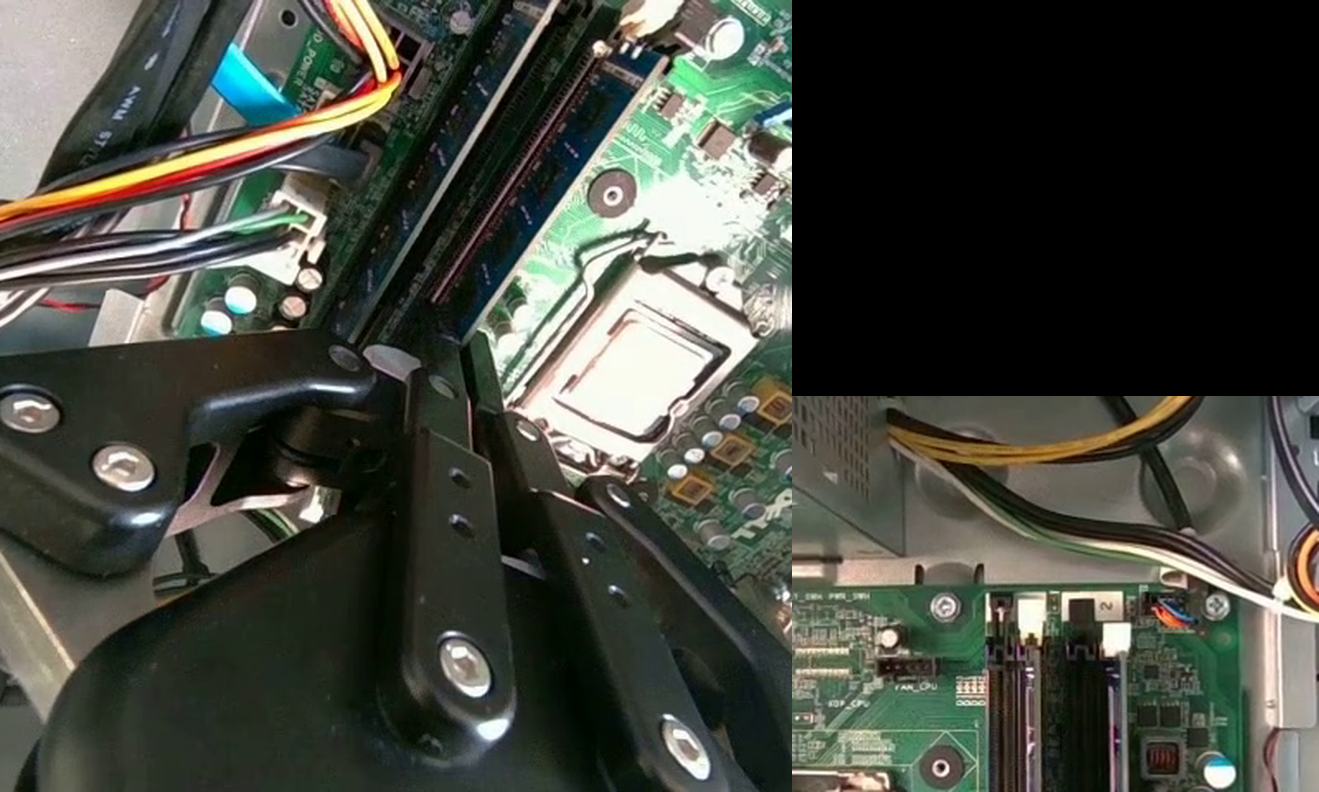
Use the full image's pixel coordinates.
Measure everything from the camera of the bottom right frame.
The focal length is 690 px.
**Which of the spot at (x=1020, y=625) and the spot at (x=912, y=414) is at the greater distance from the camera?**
The spot at (x=912, y=414) is deeper.

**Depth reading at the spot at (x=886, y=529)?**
The camera is 17.3 cm from the spot at (x=886, y=529).

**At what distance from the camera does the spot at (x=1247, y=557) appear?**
The depth is 19.6 cm.

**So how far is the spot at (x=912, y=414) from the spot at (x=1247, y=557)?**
Best guess: 10.4 cm.

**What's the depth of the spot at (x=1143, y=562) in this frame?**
Maybe 18.7 cm.

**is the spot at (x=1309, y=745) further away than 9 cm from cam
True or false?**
True.

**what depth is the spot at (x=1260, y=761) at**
Its depth is about 19.2 cm.

